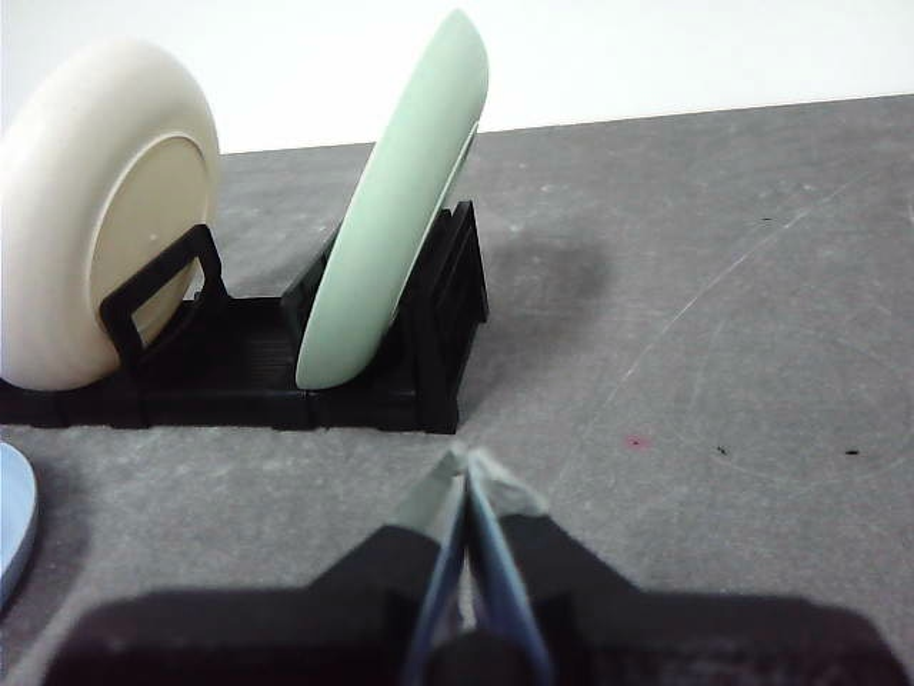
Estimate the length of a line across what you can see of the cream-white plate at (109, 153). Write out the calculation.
Actual size ≈ 17.1 cm
Opposite edges: (109, 42), (109, 372)
Apparent size = 372 − 42 = 330 px
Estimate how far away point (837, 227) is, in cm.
44.5
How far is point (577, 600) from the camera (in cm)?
5.9
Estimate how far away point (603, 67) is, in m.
0.702
